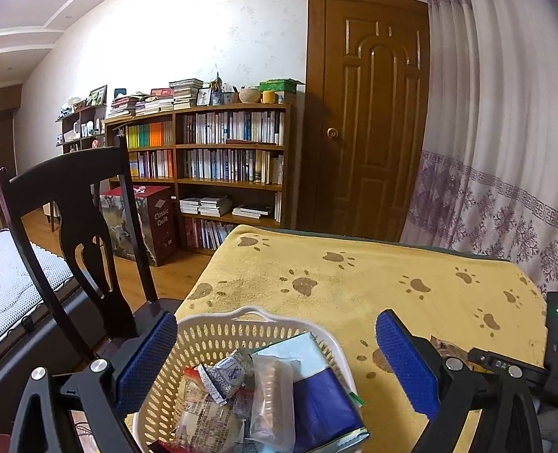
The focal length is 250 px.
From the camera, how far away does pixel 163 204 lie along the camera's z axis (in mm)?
1664

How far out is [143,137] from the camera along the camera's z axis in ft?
5.695

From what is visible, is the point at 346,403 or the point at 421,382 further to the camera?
the point at 346,403

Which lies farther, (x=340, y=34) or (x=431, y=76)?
(x=340, y=34)

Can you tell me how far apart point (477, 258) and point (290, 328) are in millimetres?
582

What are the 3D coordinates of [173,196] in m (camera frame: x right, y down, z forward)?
(-0.790, -0.238, 1.757)

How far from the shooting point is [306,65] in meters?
1.418

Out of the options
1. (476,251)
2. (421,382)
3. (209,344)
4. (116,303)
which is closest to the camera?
(421,382)

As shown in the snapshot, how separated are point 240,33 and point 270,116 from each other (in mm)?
774

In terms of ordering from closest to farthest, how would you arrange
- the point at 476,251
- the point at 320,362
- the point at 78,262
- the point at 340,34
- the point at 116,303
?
1. the point at 320,362
2. the point at 78,262
3. the point at 116,303
4. the point at 476,251
5. the point at 340,34

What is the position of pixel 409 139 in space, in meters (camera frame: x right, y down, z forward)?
(0.884, -0.604, 1.449)

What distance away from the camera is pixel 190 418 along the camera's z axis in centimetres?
11.3

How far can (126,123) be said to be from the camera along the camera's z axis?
1.691 m

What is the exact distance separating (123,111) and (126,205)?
152.8 cm

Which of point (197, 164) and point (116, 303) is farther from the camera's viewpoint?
point (197, 164)

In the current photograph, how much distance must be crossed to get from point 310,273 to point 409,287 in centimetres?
18.5

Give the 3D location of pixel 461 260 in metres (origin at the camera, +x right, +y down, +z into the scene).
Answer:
(0.447, 0.074, 0.488)

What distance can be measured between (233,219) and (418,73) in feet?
5.523

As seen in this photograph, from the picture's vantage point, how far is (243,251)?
448 mm

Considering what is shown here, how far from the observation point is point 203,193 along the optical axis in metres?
1.866

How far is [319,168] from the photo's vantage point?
168.3 cm

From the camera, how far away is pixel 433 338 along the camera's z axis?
0.905ft

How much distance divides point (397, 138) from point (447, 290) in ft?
4.548
